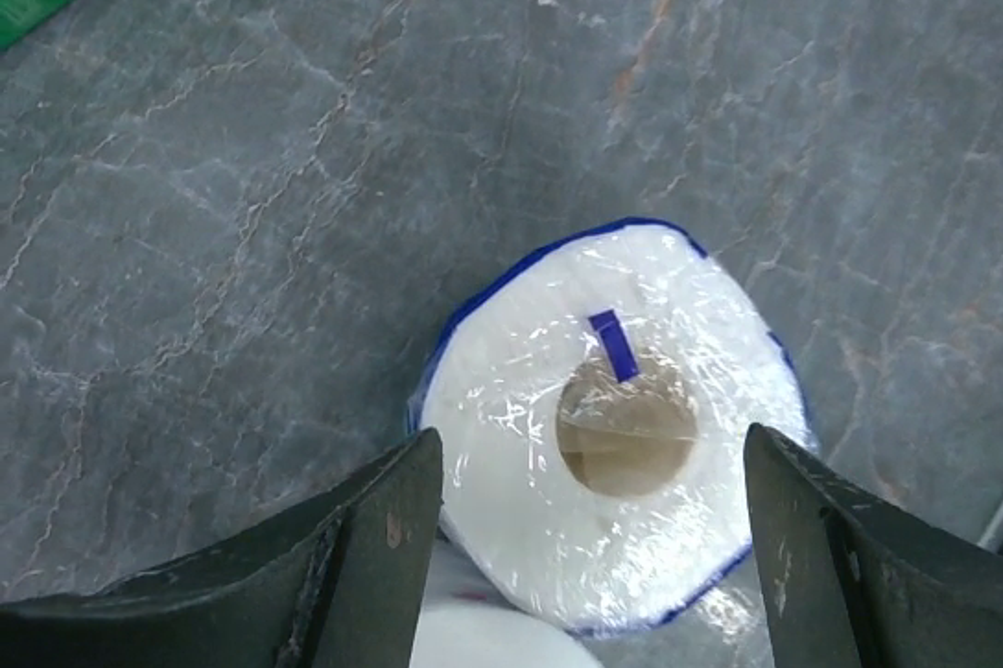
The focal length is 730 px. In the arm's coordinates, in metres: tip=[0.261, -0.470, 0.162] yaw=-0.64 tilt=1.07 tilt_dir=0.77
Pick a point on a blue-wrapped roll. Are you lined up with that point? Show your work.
Blue-wrapped roll: at (552, 517)
Going straight down, the gripper lands at: (553, 450)
Gap right in the picture ≈ 0.000 m
Gap up in the picture ≈ -0.016 m
Picture right, in the arm's axes = (cos(yaw), sin(yaw)) = (cos(-0.64), sin(-0.64)) = (0.802, -0.597)
Picture up, in the arm's axes = (-sin(yaw), cos(yaw)) = (0.597, 0.802)
Move = gap right × picture right + gap up × picture up = 0.000 × (0.802, -0.597) + (-0.016) × (0.597, 0.802) = (-0.010, -0.013) m
Goal = tip + move = (0.261, -0.470) + (-0.010, -0.013) = (0.251, -0.483) m
Distance to move = √((-0.010)² + (-0.013)²) = 0.016 m
Lined up (within 0.02 m)? 0.016 < 0.02, so yes
